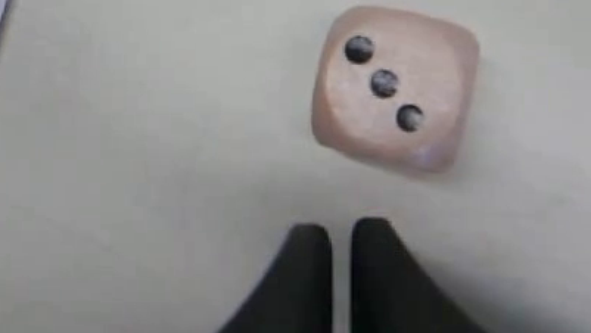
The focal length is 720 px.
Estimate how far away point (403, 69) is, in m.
0.140
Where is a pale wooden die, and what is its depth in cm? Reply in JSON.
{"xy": [395, 77], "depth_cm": 14.0}
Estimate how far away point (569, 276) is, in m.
0.158
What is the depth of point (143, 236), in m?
0.168
